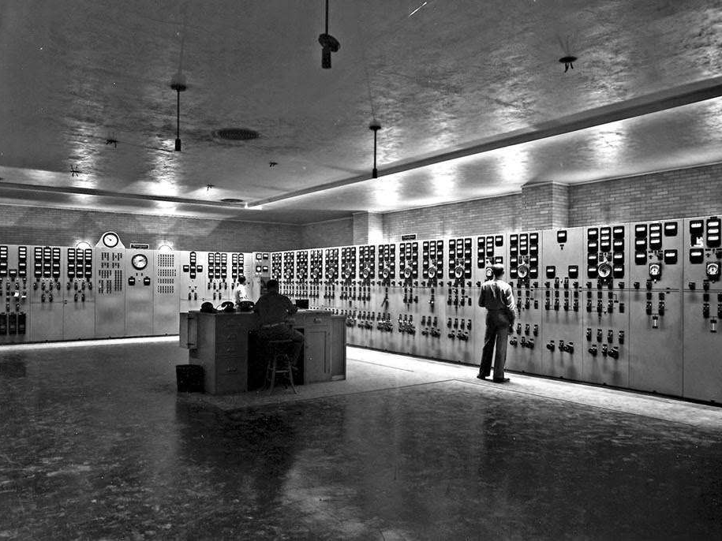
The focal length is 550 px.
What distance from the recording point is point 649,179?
10840 millimetres

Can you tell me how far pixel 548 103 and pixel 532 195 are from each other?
5298 mm

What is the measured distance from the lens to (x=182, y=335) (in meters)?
8.73

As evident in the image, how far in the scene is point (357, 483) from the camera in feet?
14.4

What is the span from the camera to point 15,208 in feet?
51.1

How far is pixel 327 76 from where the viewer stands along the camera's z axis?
20.4 ft

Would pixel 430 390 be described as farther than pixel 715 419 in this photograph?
Yes

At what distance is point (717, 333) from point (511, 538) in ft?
18.5

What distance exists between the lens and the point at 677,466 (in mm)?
4843

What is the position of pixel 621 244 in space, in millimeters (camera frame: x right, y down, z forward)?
(4063, -400, 8515)

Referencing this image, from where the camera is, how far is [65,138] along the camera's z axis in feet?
28.6

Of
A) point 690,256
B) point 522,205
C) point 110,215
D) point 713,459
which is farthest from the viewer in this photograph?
point 110,215

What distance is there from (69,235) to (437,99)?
532 inches

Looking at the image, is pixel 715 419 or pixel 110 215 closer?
pixel 715 419

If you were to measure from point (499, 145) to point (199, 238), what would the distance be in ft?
41.3

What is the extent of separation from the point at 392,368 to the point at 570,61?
6301 millimetres

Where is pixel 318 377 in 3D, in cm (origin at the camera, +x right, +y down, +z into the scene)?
(-68, 171, 882)

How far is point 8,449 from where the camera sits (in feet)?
17.2

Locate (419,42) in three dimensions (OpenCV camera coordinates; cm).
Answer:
(57, -221, 532)

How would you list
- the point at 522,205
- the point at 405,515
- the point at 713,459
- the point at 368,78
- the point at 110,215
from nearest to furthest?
the point at 405,515, the point at 713,459, the point at 368,78, the point at 522,205, the point at 110,215

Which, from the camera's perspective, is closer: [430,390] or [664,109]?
[664,109]

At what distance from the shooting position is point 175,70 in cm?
601

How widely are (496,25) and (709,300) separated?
515 centimetres
